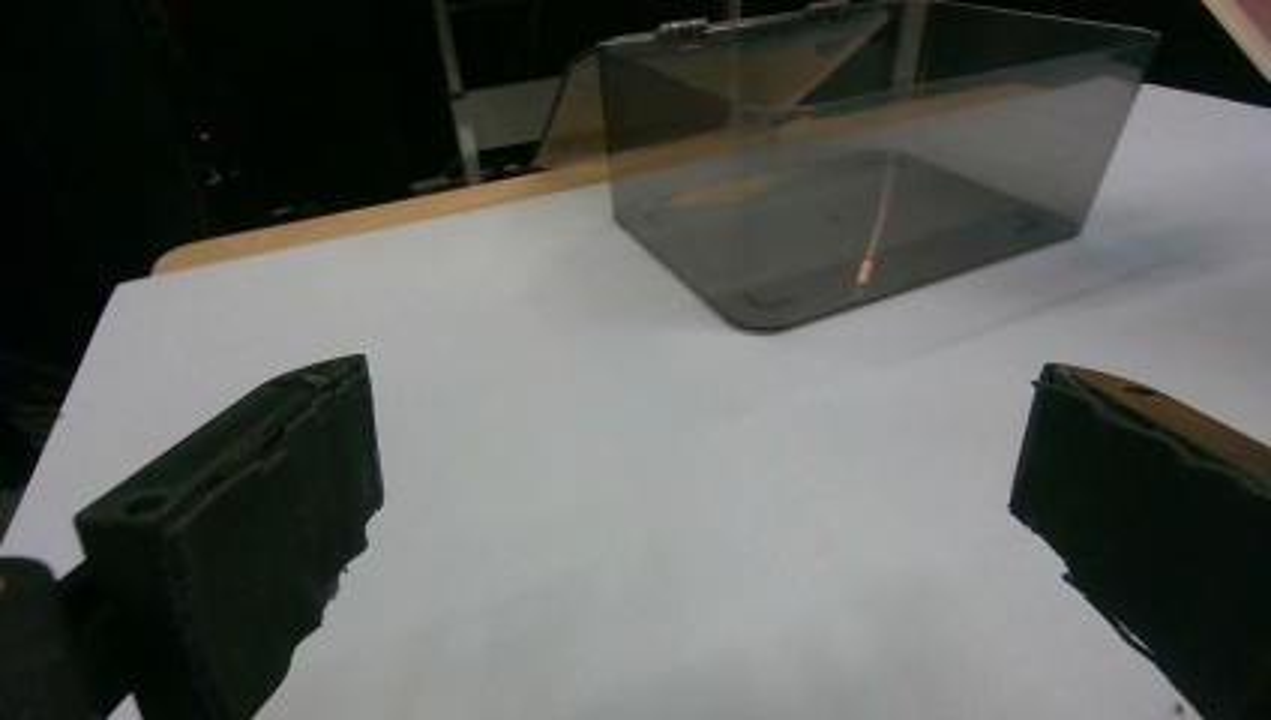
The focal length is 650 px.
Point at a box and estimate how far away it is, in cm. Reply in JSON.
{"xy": [861, 145], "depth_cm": 25.3}
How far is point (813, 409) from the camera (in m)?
0.249
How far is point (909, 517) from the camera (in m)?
0.206
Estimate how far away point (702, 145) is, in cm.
27.3
